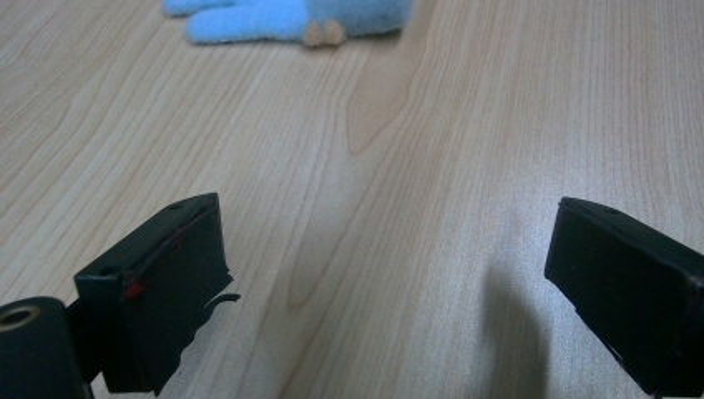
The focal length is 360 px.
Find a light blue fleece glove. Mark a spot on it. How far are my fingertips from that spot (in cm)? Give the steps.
Where the fingertips would meet: pixel (382, 223), depth ≈ 11.4 cm
Light blue fleece glove: pixel (316, 22), depth ≈ 15.8 cm
Forward = object depth - fingertip depth = 15.8 - 11.4 = 4.4 cm
Right of the fingertips ≈ -2.5 cm
Down from the fingertips ≈ -8.5 cm
Distance = √(forward² + right² + down²) = √(4.4² + (-2.5)² + (-8.5)²) = 9.9 cm
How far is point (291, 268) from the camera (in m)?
0.116
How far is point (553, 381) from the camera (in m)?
0.096
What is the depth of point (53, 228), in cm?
13.0
